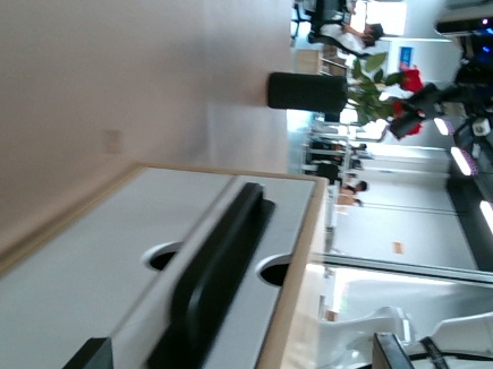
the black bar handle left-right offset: 26 millimetres left
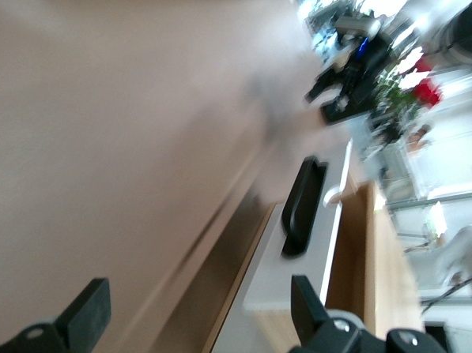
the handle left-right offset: 103 millimetres right
